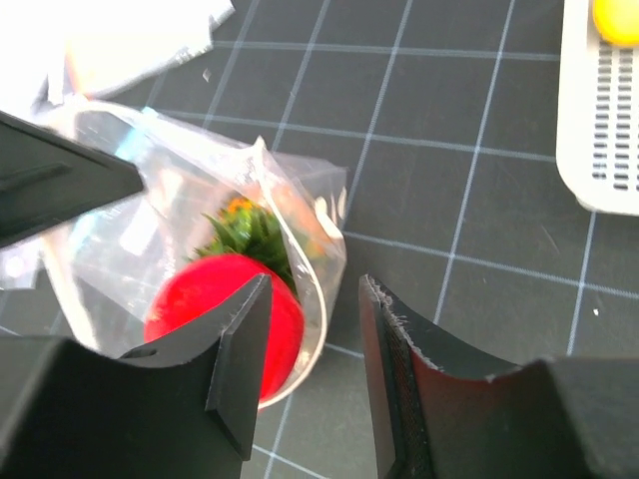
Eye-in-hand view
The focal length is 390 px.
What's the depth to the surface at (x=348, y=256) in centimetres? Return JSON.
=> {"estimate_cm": 38.0}
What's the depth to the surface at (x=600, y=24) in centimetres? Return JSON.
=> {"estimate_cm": 33.8}
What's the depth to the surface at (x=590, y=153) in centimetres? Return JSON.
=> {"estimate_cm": 33.6}
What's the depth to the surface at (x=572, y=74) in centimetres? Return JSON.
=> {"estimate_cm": 26.1}
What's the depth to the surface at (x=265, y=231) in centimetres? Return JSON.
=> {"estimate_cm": 22.3}
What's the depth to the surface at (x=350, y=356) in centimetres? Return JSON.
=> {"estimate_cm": 35.4}
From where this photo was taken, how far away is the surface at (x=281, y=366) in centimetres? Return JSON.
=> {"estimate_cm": 18.3}
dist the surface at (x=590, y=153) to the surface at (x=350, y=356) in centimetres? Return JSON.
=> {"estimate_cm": 27.6}
